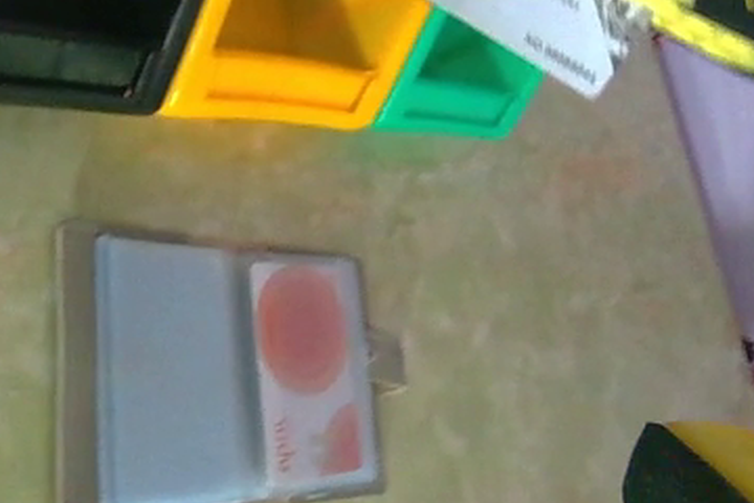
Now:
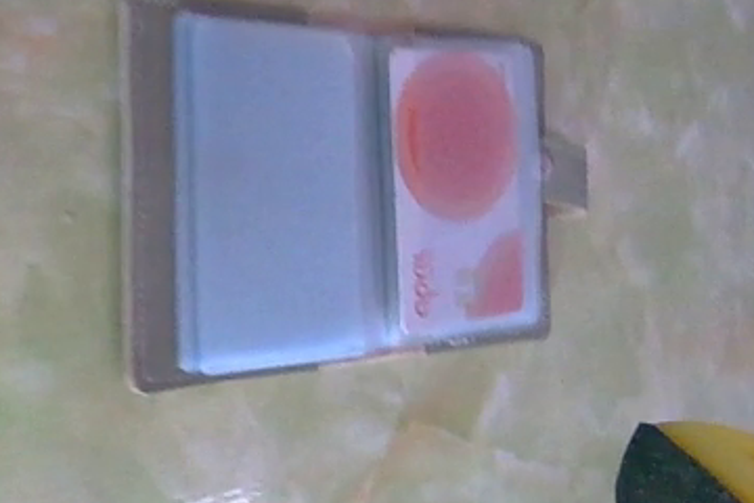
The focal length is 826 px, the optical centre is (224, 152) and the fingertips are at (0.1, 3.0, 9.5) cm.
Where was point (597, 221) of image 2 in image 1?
[416, 397]
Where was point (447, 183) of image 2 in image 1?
[297, 364]
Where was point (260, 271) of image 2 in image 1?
[160, 433]
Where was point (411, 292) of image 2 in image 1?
[275, 451]
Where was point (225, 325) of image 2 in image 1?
[134, 477]
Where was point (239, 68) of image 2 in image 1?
[142, 275]
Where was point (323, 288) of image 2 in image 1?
[208, 447]
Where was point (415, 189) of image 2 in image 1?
[274, 369]
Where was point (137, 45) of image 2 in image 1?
[68, 258]
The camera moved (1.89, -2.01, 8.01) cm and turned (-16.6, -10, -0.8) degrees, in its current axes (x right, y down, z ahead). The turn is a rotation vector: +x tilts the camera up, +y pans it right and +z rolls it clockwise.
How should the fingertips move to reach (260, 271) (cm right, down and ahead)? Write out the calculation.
Match in image 1: (160, 433)
Lens distortion: small
Without the rotation = (160, 433) rotated by (16.6, 10, 0.8) degrees = (303, 183)
Parallax in y = 183 - 271 = -88 px
Pixels from centre = 183 - 152 = 31 px
Depth = (focal length × move down - pixels from centre × move ahead) / parallax = (826 × (-2.01) - 31 × 8.01) / (-88) = (-1660.26 - 248.31) / (-88) = -1908.57 / (-88) = 21.7 cm
Right of the camera = (x - centre x) × depth / focal length = (260 - 224) × 21.7 / 826 = 0.9 cm
Down from the camera = (y - centre y) × depth / focal length = (271 - 152) × 21.7 / 826 = 3.1 cm
Offset = (right, down, depth) - fingertips = (0.9, 3.1, 21.7) - (0.1, 3.0, 9.5) = (0.8, 0.1, 12.2) cm
Would the fingertips close on that exact spot? no
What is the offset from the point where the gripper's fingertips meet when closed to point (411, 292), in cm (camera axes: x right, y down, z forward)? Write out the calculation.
Match in image 1: (275, 451)
Lens distortion: small
Without the rotation = (275, 451) rotated by (16.6, 10, 0.8) degrees = (414, 205)
Parallax in y = 205 - 292 = -87 px
Pixels from centre = 205 - 152 = 53 px
Depth = (focal length × move down - pixels from centre × move ahead) / parallax = (826 × (-2.01) - 53 × 8.01) / (-87) = (-1660.26 - 424.53) / (-87) = -2084.79 / (-87) = 24.0 cm
Right of the camera = (x - centre x) × depth / focal length = (411 - 224) × 24.0 / 826 = 5.4 cm
Down from the camera = (y - centre y) × depth / focal length = (292 - 152) × 24.0 / 826 = 4.1 cm
Offset = (right, down, depth) - fingertips = (5.4, 4.1, 24.0) - (0.1, 3.0, 9.5) = (5.3, 1.1, 14.5) cm
Would the fingertips close on that exact spot? no
